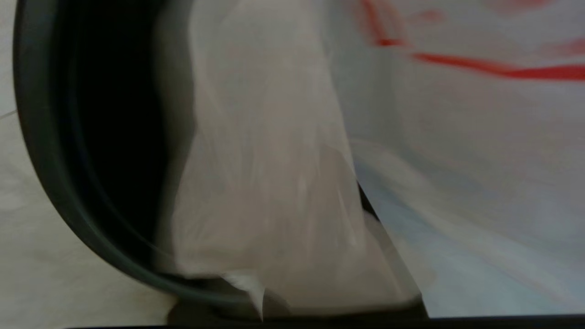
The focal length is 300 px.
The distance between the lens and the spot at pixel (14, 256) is 464 mm.
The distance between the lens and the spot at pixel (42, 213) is 429 mm.
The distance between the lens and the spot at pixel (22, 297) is 524 mm.
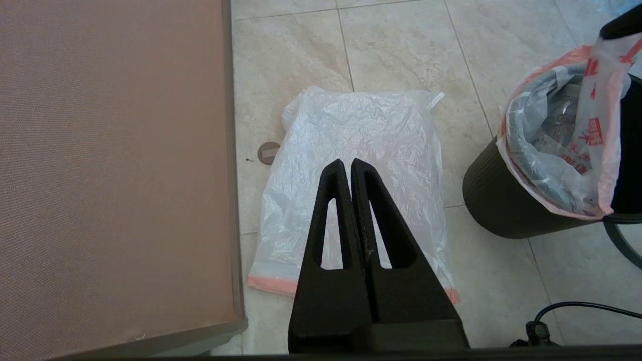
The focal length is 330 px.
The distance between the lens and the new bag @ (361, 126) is 670 mm.
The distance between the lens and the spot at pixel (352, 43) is 877 mm.
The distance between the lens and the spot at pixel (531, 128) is 497 mm.
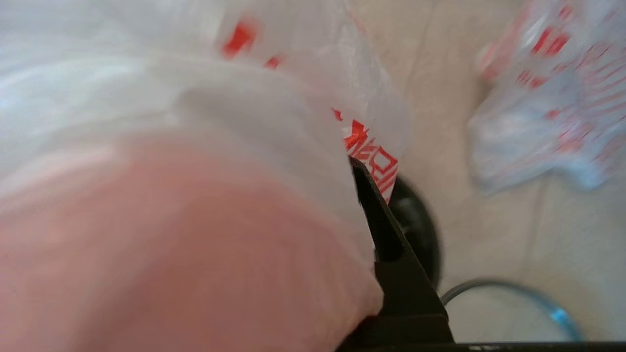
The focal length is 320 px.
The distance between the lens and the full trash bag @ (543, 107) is 509 mm.
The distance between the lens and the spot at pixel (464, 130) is 659 mm.
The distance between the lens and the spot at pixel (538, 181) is 598 mm.
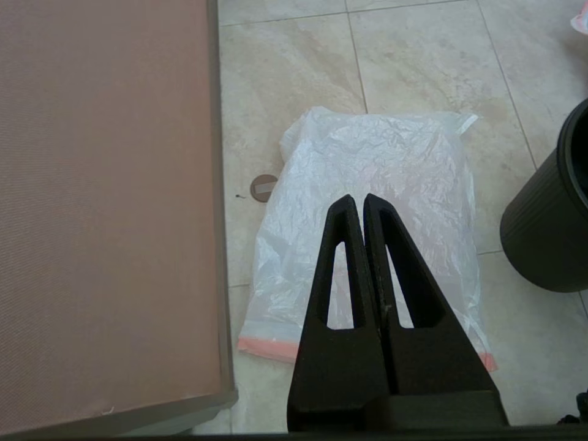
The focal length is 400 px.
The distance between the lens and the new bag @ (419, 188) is 635 mm.
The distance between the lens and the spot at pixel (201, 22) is 797 mm.
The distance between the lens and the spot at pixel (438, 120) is 676 mm.
